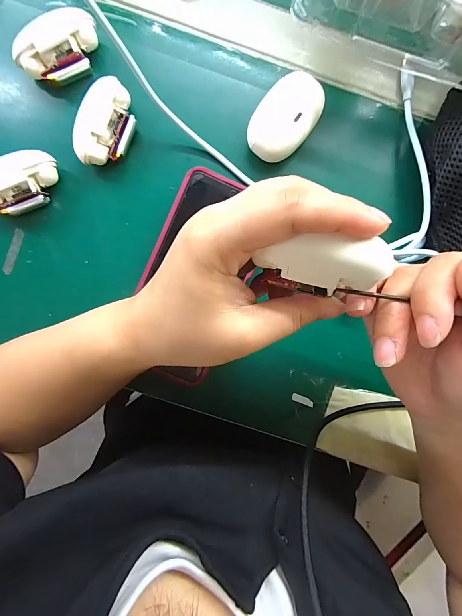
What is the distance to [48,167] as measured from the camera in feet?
0.809

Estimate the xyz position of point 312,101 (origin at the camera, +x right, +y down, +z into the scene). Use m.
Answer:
(0.062, -0.156, 0.238)

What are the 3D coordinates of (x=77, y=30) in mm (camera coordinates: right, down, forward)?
(-115, -208, 236)

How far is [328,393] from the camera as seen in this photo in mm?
276

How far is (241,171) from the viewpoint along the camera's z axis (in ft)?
0.861

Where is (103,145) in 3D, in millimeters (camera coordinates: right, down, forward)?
(-99, -127, 244)

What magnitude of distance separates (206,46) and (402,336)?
0.272 m

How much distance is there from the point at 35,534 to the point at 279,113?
0.300m

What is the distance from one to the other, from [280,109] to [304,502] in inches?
11.19

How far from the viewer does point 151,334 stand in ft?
0.524

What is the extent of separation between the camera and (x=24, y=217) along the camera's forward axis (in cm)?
26.4

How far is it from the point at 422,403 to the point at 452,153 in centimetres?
18.1

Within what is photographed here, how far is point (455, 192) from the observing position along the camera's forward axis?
23.0 centimetres

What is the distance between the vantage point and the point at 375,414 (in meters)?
0.271

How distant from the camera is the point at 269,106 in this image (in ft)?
0.786

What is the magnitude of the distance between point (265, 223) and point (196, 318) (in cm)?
5.3

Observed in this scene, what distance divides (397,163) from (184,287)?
24.9 centimetres

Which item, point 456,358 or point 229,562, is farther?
point 229,562

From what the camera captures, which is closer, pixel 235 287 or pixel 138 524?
pixel 235 287

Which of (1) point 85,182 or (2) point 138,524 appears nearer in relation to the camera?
(2) point 138,524

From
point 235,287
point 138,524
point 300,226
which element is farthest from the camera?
point 138,524

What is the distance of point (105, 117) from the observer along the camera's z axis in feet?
0.783

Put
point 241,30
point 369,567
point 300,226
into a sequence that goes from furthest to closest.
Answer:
point 241,30 > point 369,567 > point 300,226
